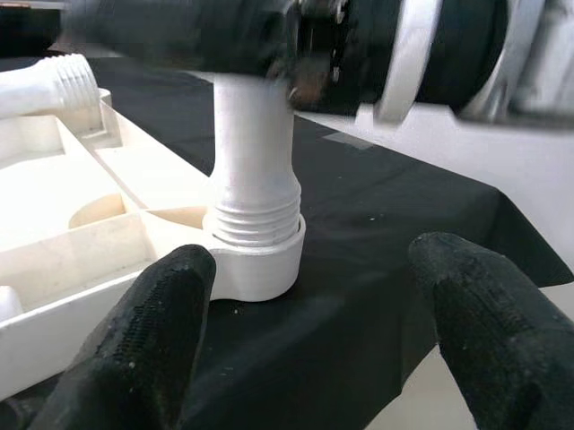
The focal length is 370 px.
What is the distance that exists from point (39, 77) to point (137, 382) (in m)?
0.422

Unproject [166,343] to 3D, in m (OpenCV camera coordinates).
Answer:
(-0.023, 0.024, 0.067)

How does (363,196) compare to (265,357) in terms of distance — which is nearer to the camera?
(265,357)

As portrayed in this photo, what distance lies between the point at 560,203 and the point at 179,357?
15.79 inches

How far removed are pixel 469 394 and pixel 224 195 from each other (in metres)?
0.142

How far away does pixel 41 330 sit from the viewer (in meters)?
0.155

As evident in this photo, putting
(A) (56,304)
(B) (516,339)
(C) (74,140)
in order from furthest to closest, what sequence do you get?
1. (C) (74,140)
2. (A) (56,304)
3. (B) (516,339)

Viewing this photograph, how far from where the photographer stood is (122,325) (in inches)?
2.50

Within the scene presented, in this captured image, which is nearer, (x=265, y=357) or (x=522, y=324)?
(x=522, y=324)

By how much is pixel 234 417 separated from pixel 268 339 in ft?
0.138

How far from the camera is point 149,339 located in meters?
0.064

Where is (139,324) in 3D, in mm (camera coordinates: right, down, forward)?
(-27, 19, 64)

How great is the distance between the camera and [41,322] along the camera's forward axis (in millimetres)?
153

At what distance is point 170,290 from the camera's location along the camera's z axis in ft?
0.244

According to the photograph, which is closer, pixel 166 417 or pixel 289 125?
pixel 166 417

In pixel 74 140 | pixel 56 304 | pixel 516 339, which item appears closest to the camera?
pixel 516 339

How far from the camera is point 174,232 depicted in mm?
209

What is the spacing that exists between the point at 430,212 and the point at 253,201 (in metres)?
0.207

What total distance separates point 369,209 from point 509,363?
27.5 cm

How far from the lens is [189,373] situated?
77mm

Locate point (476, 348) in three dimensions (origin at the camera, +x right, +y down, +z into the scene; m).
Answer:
(0.035, 0.025, 0.069)

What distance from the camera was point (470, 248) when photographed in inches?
3.24

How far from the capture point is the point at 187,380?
0.075m
